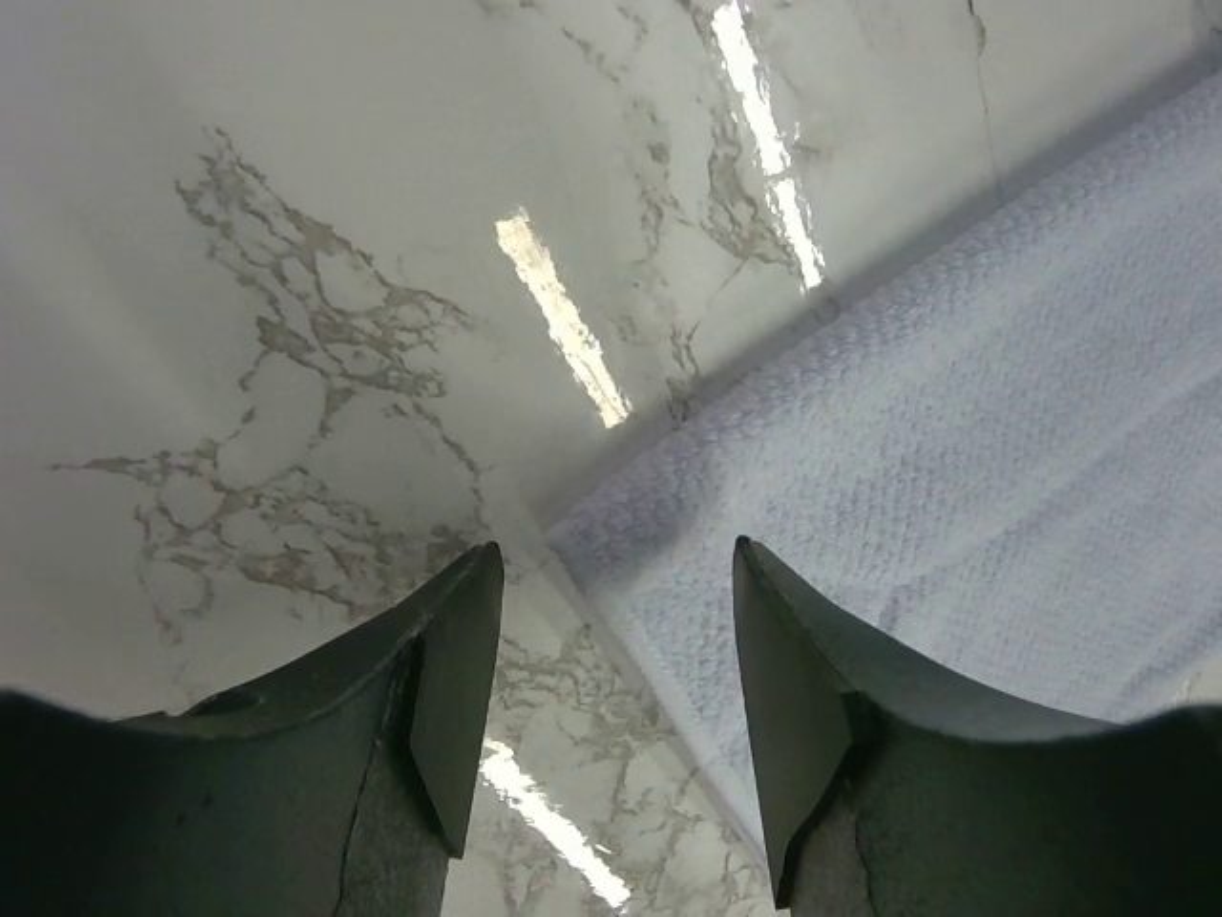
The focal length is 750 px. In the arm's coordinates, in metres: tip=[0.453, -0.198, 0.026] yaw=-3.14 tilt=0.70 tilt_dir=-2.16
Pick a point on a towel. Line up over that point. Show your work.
Towel: at (982, 459)
Going straight down, the gripper lands at: (592, 535)
Offset right in the picture: about 0.114 m
Offset up in the picture: about 0.002 m
Picture right, in the arm's axes = (cos(yaw), sin(yaw)) = (cos(-3.14), sin(-3.14)) = (-1.000, -0.002)
Picture up, in the arm's axes = (-sin(yaw), cos(yaw)) = (0.002, -1.000)
Move = offset right * picture right + offset up * picture up = 0.114 * (-1.000, -0.002) + 0.002 * (0.002, -1.000) = (-0.114, -0.002) m
Target = tip + move = (0.453, -0.198) + (-0.114, -0.002) = (0.339, -0.200) m
Distance to move = sqrt((-0.114)^2 + (-0.002)^2) = 0.114 m
Lined up already (within 0.02 m)? 0.114 >= 0.02, so no
